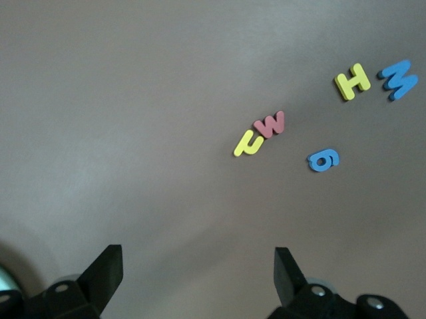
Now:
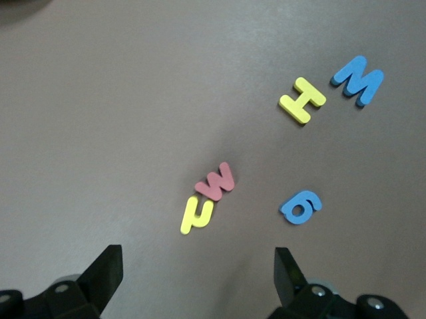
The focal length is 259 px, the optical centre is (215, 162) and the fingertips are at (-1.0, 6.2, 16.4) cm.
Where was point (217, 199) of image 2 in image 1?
[267, 137]
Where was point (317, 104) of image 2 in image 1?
[362, 88]
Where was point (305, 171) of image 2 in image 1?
[335, 135]
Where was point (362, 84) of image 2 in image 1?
[400, 82]
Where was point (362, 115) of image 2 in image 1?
[390, 106]
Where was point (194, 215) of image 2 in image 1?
[247, 144]
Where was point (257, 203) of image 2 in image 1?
[293, 148]
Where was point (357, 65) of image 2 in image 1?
[402, 67]
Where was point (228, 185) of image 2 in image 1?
[279, 129]
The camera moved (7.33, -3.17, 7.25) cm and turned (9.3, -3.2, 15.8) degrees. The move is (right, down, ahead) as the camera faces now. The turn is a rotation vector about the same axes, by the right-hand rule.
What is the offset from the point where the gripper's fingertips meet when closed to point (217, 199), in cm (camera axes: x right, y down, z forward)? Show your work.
In image 1: (267, 137)
Lens distortion: small
Without the rotation = (267, 137) rotated by (-9.3, 3.2, -15.8) degrees = (279, 163)
Shift in x = 279 − 217 = 62 px
Pixels from centre = 279 − 215 = 64 px
Depth = (focal length × move right − pixels from centre × move ahead) / shift = (259 × 7.33 − 64 × 7.25) / 62 = (1898.47 − 464) / 62 = 1434.47 / 62 = 23.1 cm
Right of the camera = (x − centre x) × depth / focal length = (217 − 215) × 23.1 / 259 = 0.2 cm
Down from the camera = (y − centre y) × depth / focal length = (199 − 162) × 23.1 / 259 = 3.3 cm
From the fingertips = (right, down, depth) − fingertips = (0.2, 3.3, 23.1) − (-1.0, 6.2, 16.4) = (1.2, -2.9, 6.7) cm
Between the fingers? no
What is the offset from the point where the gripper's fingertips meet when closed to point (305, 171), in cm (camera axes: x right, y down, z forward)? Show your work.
In image 1: (335, 135)
Lens distortion: small
Without the rotation = (335, 135) rotated by (-9.3, 3.2, -15.8) degrees = (345, 142)
Shift in x = 345 − 305 = 40 px
Pixels from centre = 345 − 215 = 130 px
Depth = (focal length × move right − pixels from centre × move ahead) / shift = (259 × 7.33 − 130 × 7.25) / 40 = (1898.47 − 942.5) / 40 = 955.97 / 40 = 23.9 cm
Right of the camera = (x − centre x) × depth / focal length = (305 − 215) × 23.9 / 259 = 8.3 cm
Down from the camera = (y − centre y) × depth / focal length = (171 − 162) × 23.9 / 259 = 0.8 cm
From the fingertips = (right, down, depth) − fingertips = (8.3, 0.8, 23.9) − (-1.0, 6.2, 16.4) = (9.3, -5.4, 7.5) cm
Between the fingers? no
